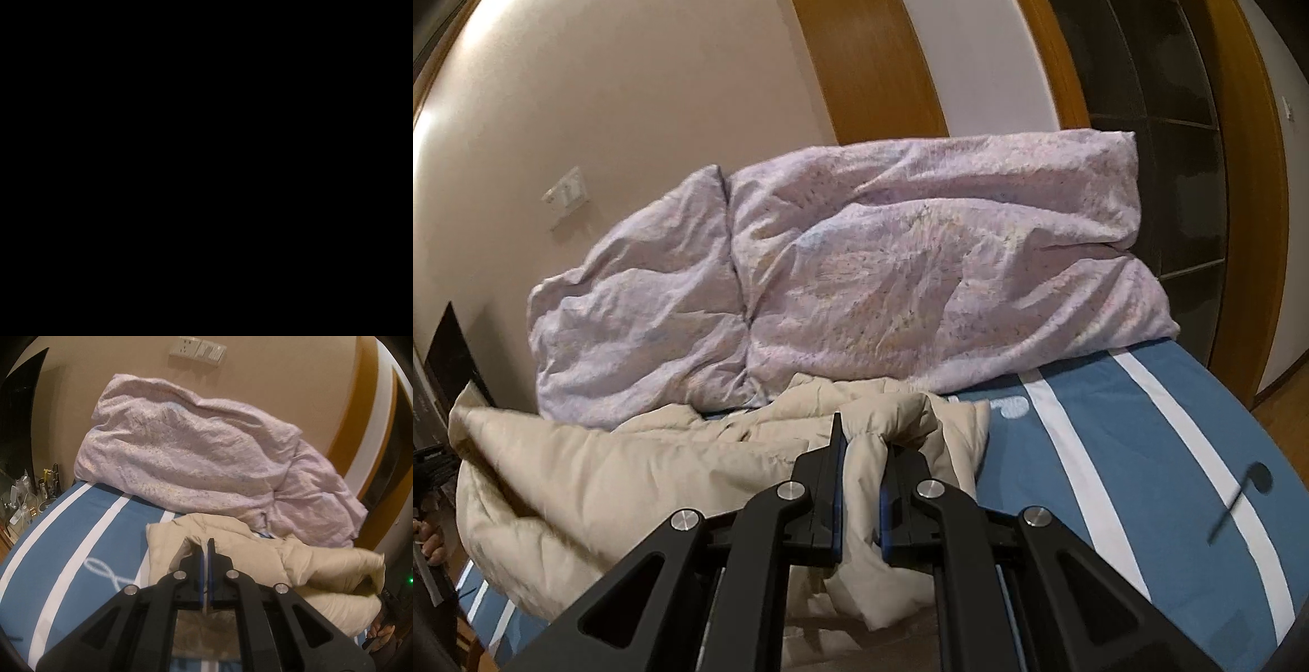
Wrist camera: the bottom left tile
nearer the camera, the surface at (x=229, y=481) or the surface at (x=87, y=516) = surface at (x=87, y=516)
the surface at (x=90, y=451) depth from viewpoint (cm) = 34.3
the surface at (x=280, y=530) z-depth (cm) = 47.8
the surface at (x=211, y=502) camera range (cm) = 42.1
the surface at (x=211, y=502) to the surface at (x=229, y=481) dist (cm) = 7.4
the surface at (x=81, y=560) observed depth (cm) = 21.1
